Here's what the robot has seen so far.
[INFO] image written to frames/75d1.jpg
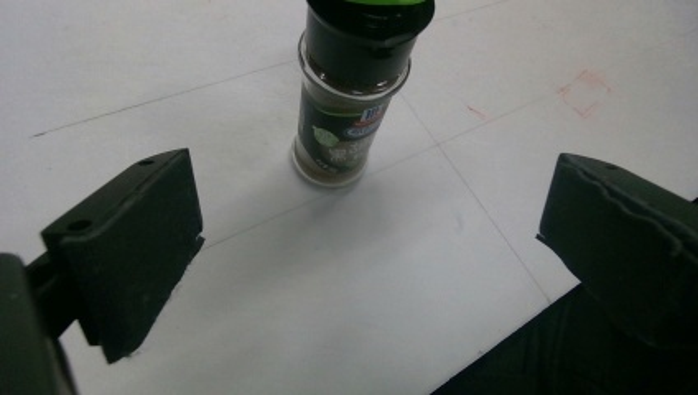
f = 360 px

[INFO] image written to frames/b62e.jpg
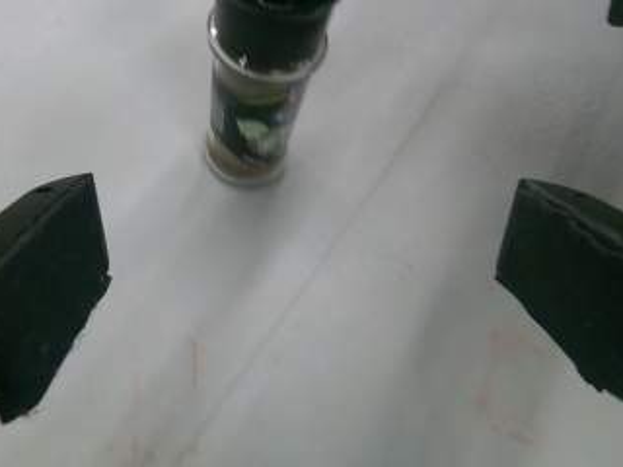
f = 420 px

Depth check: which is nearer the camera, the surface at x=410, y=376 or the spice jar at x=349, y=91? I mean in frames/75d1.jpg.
the spice jar at x=349, y=91
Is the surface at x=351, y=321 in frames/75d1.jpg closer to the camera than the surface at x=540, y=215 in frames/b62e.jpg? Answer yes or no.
no
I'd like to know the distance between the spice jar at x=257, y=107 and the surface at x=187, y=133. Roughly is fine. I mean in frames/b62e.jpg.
about 7 centimeters
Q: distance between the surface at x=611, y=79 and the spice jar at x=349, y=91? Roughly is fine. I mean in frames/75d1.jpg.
about 25 centimeters
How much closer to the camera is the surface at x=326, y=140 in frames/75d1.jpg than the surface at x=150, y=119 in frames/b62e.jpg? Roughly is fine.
6 centimeters
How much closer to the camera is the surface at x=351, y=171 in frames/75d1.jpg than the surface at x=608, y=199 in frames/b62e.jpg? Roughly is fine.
8 centimeters
